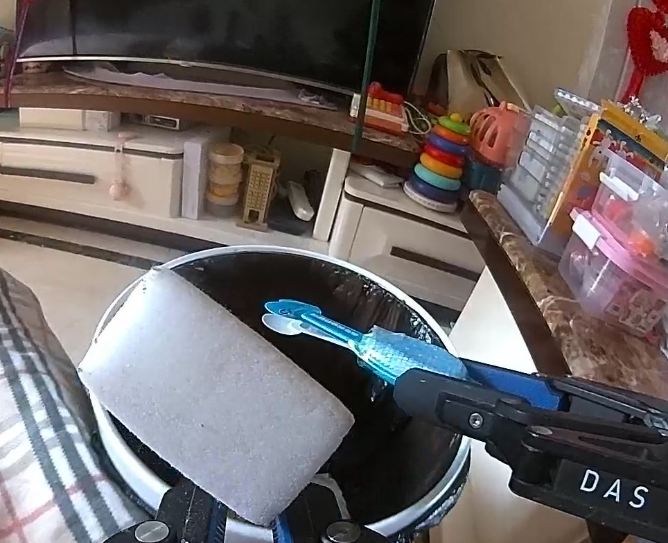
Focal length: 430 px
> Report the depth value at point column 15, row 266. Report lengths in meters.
0.934
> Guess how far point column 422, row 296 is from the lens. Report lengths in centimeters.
112.9
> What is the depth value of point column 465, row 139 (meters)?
0.971
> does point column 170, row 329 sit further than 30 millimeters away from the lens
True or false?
true
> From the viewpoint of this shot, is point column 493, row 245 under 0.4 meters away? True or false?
false
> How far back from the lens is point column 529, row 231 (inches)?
25.7
